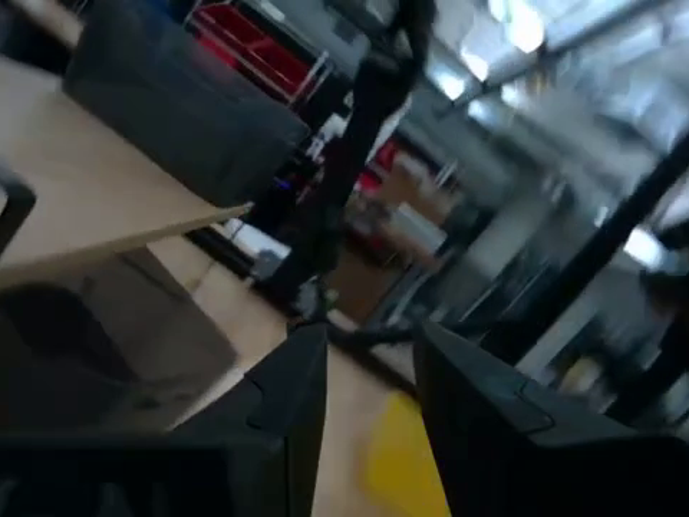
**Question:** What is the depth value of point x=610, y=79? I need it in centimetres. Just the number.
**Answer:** 413.8

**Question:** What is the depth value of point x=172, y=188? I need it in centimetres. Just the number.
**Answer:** 37.3

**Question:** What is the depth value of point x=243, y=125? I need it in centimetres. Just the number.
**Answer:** 40.4

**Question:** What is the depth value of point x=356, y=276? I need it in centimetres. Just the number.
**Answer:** 284.2

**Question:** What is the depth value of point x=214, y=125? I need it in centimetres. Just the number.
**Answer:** 39.9

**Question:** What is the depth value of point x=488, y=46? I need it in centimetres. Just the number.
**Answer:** 467.2

